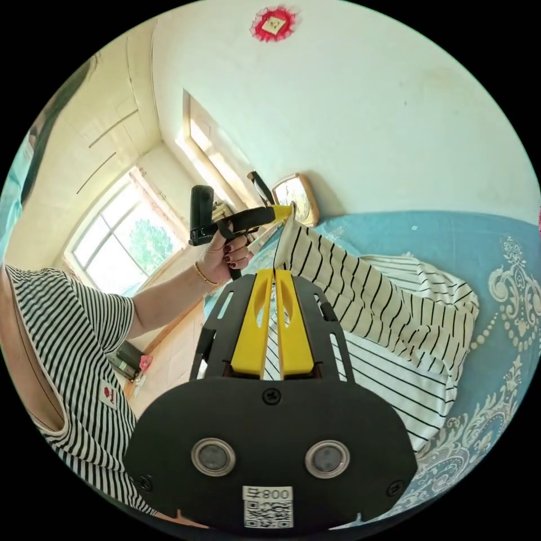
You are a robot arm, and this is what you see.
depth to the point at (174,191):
265.1 centimetres
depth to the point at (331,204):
91.1 centimetres
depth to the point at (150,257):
286.8 centimetres
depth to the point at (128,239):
263.1 centimetres
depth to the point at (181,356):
198.6 centimetres
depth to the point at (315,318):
7.9 centimetres
